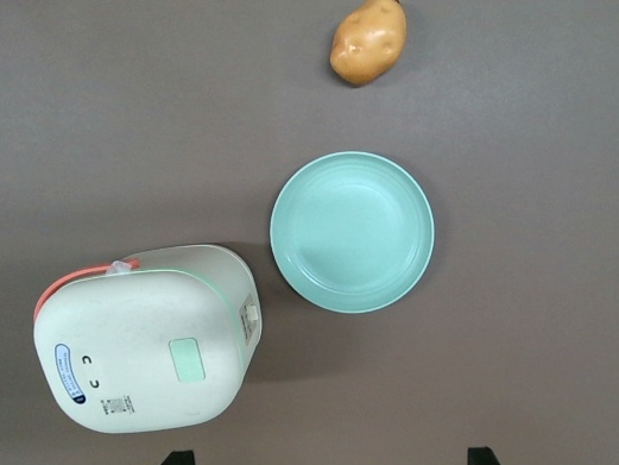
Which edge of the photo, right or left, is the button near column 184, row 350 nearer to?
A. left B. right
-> A
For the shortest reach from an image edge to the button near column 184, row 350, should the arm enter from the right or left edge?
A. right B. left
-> B
